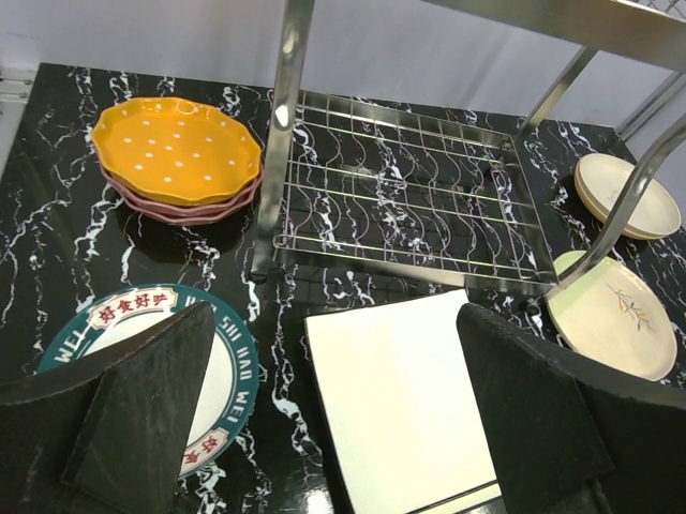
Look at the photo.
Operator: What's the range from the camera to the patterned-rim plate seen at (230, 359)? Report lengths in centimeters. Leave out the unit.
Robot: 44.1
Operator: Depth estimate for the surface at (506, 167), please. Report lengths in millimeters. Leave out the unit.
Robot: 681
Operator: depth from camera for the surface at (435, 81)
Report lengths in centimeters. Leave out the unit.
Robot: 75.7
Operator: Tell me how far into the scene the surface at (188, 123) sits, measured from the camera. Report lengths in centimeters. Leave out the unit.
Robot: 56.6
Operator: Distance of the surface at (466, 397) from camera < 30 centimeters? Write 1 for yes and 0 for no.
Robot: 0
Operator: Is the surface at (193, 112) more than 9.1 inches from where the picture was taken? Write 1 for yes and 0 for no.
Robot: 1
